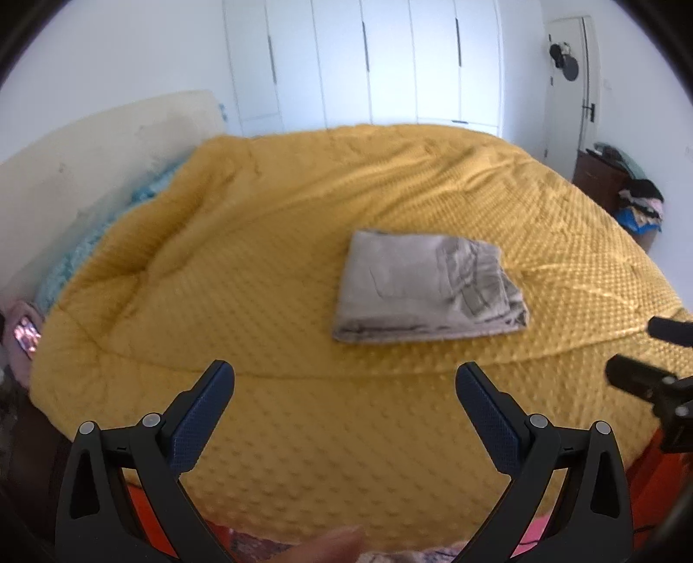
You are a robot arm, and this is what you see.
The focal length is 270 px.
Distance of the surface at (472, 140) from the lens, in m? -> Depth: 1.089 m.
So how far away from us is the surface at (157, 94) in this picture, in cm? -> About 78.6 cm from the camera.
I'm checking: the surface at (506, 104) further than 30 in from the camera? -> Yes.
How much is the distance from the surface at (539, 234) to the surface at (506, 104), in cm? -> Estimated: 249.4 cm.
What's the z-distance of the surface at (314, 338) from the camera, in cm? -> Its depth is about 36.0 cm.
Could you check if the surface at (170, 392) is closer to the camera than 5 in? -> No.
